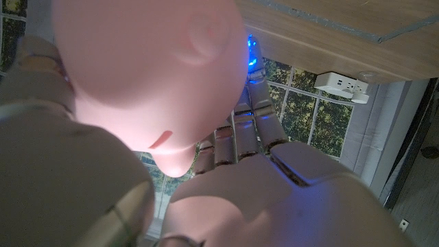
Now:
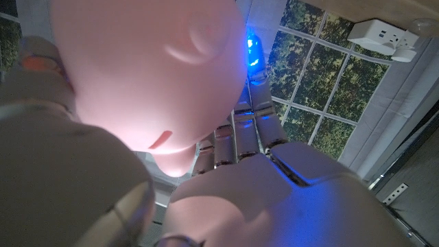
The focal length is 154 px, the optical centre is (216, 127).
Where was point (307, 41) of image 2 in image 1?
[282, 89]
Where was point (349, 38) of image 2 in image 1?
[315, 86]
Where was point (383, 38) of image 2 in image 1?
[341, 86]
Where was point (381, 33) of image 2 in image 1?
[338, 82]
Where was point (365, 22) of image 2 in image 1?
[324, 74]
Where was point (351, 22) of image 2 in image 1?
[314, 74]
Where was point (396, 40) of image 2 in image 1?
[352, 86]
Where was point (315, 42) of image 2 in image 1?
[288, 89]
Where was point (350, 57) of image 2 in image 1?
[320, 100]
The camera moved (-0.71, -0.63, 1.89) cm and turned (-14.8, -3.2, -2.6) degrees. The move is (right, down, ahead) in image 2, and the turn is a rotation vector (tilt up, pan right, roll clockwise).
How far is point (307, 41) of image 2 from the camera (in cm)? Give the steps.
In image 1: (282, 89)
Lens distortion: small, but non-square pixels can throw off triangulation
Depth by eye ≈ 51.1 cm
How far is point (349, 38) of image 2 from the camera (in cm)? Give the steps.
In image 1: (315, 86)
Lens distortion: small, but non-square pixels can throw off triangulation
Depth by eye ≈ 49.6 cm
